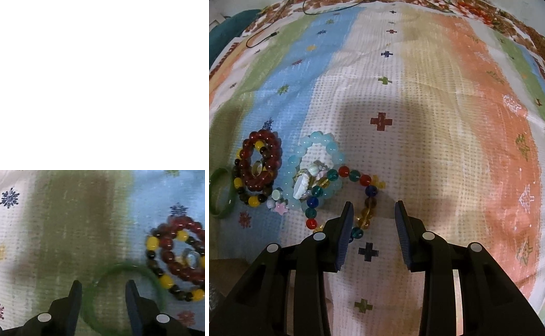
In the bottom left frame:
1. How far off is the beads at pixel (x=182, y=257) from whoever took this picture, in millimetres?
about 165 mm
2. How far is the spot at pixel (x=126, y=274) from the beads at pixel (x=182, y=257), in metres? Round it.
about 0.06 m
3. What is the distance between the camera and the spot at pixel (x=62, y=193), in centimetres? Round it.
about 17 cm
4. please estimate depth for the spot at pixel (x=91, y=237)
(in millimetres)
about 164 mm
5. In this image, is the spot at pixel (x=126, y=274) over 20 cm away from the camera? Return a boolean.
false
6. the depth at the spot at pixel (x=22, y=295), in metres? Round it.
about 0.14 m
